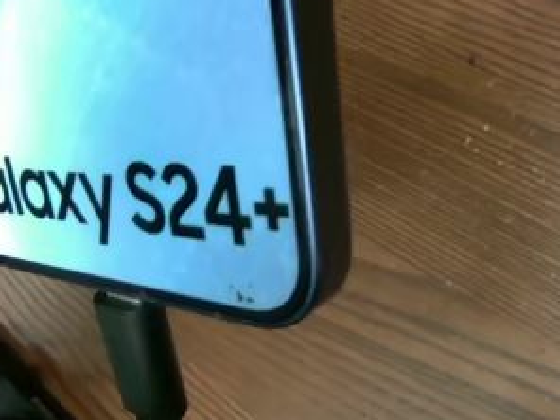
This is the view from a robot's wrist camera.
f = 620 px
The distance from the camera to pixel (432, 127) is 32 cm.
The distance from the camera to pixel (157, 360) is 9 cm.
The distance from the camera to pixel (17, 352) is 46 cm.
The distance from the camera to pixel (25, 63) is 8 cm.
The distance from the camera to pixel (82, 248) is 8 cm.
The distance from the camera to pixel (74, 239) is 8 cm.
